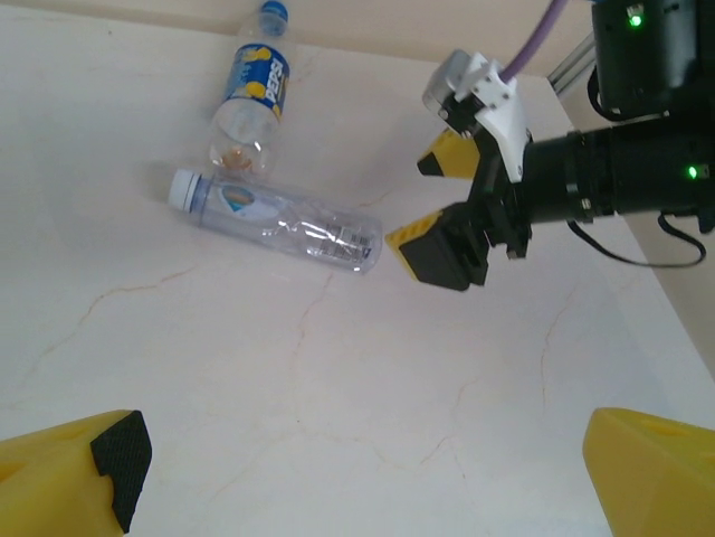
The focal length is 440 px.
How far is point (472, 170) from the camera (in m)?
0.37
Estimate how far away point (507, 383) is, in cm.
44.7
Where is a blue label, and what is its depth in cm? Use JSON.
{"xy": [255, 91], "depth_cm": 39.2}
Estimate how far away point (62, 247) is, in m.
0.33
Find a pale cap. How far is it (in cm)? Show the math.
Position in the image: (181, 189)
Edge pixels: (177, 207), (188, 171)
Size in the image = sqrt((188 - 177)^2 + (207 - 171)^2) = 38 px
Real size ≈ 3.0 cm
Depth = focal length * real size / size in the image = 440 * 3.0 / 38 = 34.7 cm
